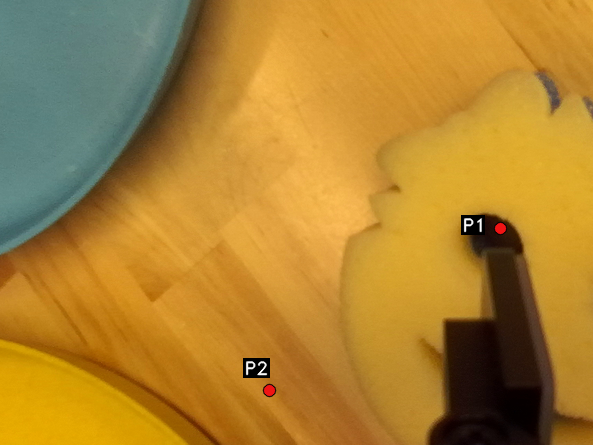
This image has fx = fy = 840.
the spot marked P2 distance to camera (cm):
26
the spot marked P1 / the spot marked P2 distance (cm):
11
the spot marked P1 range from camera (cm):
19
